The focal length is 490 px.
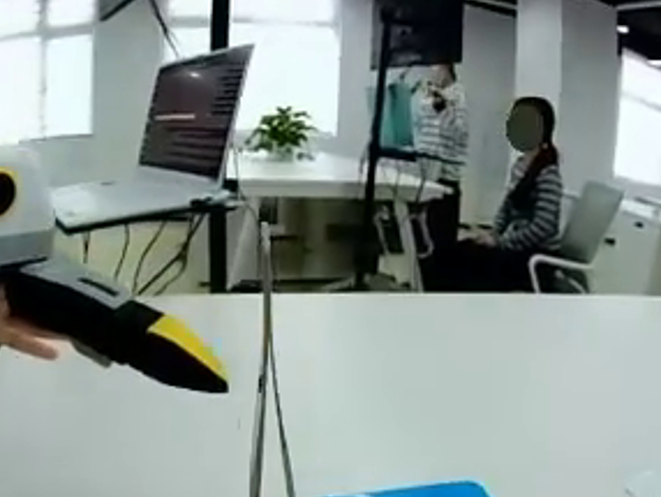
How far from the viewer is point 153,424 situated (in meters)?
0.361

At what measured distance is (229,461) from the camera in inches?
12.93

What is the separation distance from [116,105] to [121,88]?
153mm

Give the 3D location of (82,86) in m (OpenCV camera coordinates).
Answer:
(-2.173, -1.551, 3.838)

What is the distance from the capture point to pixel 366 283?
7.709 ft

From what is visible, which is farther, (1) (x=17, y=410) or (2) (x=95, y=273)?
(1) (x=17, y=410)

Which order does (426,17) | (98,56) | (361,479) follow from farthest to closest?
(98,56), (426,17), (361,479)

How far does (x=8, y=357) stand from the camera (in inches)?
17.16

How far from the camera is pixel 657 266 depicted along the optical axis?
2.426 metres

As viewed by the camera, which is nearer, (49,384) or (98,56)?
(49,384)

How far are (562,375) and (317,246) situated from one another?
2478 millimetres

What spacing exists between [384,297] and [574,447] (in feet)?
1.246

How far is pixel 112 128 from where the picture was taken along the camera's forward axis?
3.966 meters

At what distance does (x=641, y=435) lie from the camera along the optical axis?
390 millimetres

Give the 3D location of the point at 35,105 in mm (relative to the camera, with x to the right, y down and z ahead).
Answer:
(-2642, -1440, 3782)

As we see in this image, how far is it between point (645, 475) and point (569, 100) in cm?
394.4

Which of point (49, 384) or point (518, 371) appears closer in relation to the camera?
point (49, 384)

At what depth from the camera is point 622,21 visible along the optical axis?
12.529 ft

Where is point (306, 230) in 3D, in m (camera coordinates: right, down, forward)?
(-0.147, -0.114, 2.982)

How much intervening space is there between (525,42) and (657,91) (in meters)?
2.027

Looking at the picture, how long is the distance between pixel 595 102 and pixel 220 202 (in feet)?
13.103

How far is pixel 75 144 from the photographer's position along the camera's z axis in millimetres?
3934

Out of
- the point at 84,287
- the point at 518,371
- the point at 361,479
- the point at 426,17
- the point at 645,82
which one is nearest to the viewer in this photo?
the point at 84,287
